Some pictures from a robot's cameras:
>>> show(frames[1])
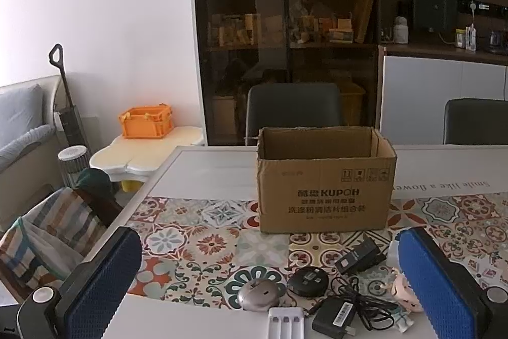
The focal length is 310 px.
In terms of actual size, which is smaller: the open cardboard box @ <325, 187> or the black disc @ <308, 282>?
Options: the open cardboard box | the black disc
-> the black disc
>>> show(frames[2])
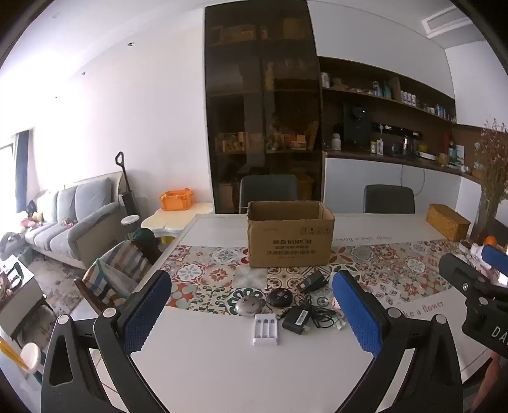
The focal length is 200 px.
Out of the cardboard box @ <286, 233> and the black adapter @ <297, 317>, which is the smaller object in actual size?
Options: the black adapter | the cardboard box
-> the black adapter
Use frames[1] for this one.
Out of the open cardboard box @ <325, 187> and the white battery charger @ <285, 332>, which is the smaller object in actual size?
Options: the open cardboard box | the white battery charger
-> the white battery charger
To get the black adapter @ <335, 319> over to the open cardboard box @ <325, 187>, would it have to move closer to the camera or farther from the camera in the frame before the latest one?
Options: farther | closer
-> farther
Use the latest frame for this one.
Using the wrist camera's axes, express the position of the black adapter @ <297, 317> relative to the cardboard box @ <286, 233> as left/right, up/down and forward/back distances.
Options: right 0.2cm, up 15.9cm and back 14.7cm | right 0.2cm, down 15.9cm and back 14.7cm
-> right 0.2cm, down 15.9cm and back 14.7cm
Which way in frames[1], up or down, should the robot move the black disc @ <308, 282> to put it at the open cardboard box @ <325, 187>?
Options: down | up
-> up
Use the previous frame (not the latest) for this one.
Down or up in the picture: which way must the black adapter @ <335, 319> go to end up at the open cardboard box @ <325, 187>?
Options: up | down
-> up
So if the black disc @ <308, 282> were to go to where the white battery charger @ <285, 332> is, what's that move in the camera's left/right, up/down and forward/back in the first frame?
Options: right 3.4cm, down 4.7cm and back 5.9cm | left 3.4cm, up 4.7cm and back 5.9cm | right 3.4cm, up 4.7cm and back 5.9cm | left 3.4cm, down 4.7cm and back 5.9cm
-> left 3.4cm, down 4.7cm and back 5.9cm
